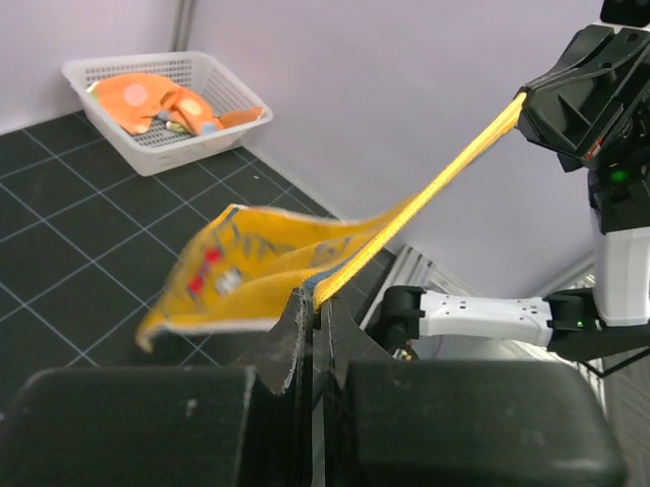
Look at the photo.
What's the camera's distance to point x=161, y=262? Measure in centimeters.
67 centimeters
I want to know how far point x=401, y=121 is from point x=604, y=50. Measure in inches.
21 inches
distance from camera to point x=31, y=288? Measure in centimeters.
56 centimeters
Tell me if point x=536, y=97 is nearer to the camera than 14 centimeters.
no
